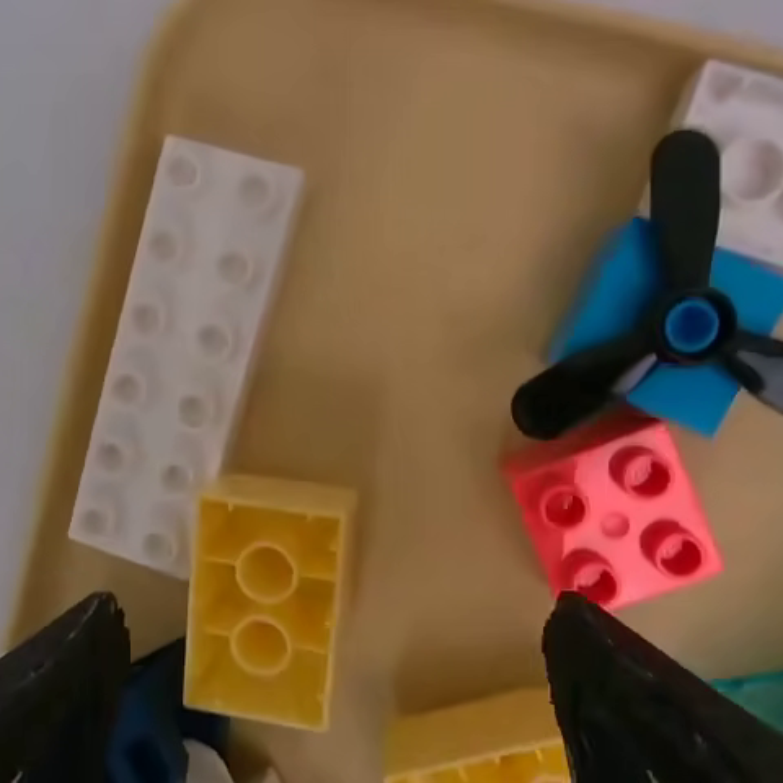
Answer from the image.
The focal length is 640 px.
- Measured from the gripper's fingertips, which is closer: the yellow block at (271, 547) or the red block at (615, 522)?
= yellow block
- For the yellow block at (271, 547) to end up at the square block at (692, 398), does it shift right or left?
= right
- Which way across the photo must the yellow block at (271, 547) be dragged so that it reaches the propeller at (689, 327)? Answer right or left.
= right
